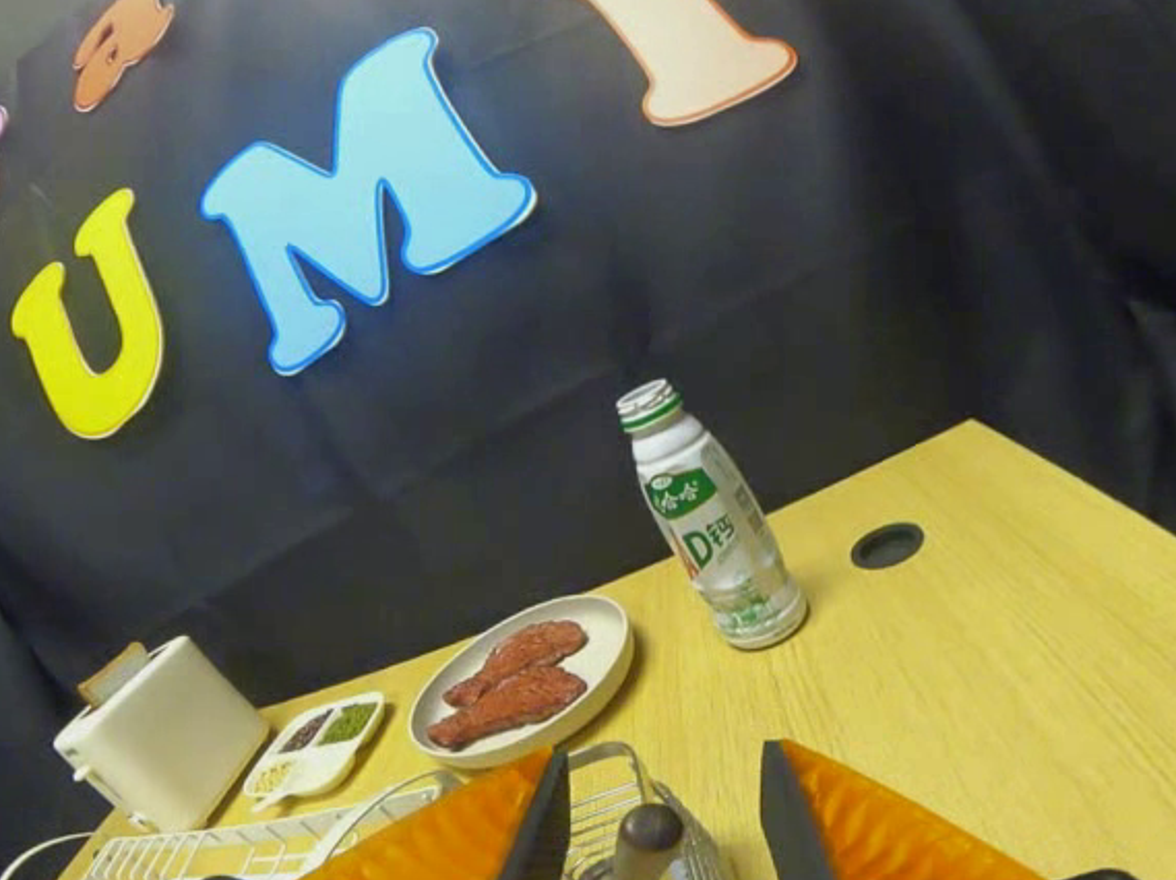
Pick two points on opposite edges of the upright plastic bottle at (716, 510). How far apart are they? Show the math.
True size ≈ 6.0 cm
Opposite edges: (664, 538), (754, 491)
Size in the image = √((754 − 664)² + (538 − 491)²) = 102 px
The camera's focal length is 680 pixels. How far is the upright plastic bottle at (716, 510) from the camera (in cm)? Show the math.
Distance = focal length × true size ÷ size in the image = 680 × 6.0 ÷ 102 = 40.0 cm
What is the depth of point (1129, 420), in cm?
61.5
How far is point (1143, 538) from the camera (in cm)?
31.1
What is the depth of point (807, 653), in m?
0.389
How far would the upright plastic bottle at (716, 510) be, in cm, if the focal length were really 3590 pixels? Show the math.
Distance = focal length × true size ÷ size in the image = 3590 × 6.0 ÷ 102 = 211.2 cm
